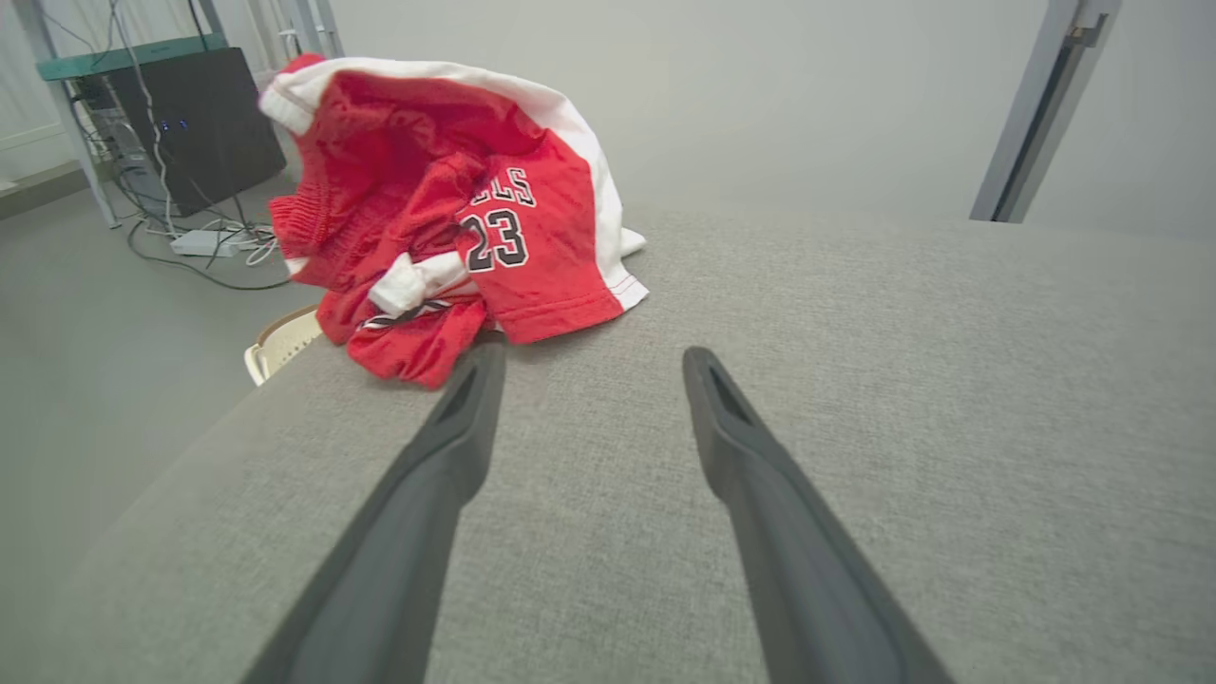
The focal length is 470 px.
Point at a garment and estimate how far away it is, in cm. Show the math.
Position in the image: (455, 219)
Opposite edges: (283, 255), (595, 134)
Apparent span = √((595 − 283)² + (255 − 134)²) = 335 px
Actual span ≈ 18.9 cm
Depth = focal length × actual span ÷ apparent span = 470 × 18.9 ÷ 335 = 26.5 cm
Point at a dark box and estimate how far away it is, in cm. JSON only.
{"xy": [180, 124], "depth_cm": 118.3}
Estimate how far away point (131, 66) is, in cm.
105.8
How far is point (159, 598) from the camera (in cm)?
17.6
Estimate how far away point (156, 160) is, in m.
1.161
